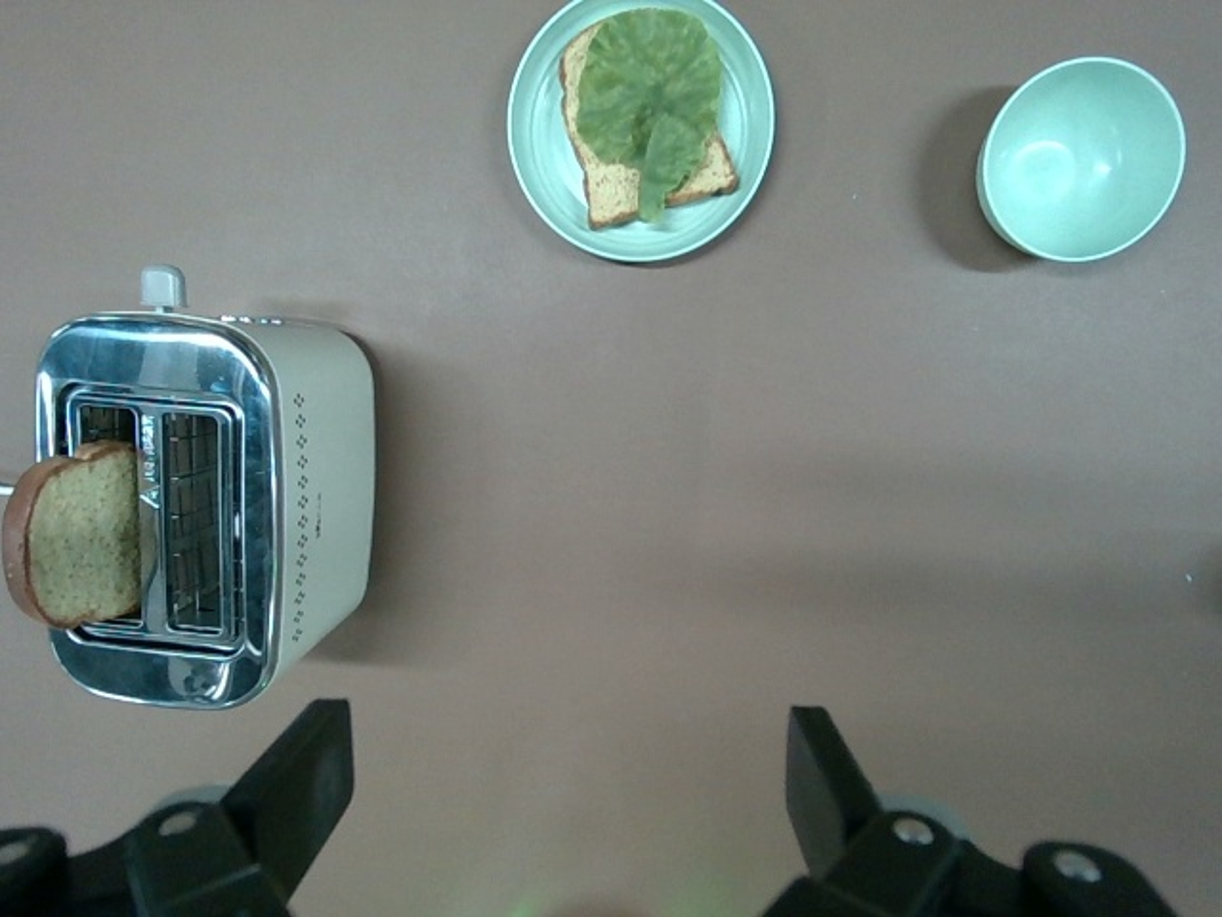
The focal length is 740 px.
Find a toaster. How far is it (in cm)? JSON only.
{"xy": [243, 415], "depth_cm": 44.2}
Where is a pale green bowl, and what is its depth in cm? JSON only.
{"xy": [1079, 170], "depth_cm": 54.9}
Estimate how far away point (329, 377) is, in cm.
52.1
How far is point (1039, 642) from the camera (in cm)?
62.0
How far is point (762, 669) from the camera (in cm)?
63.6
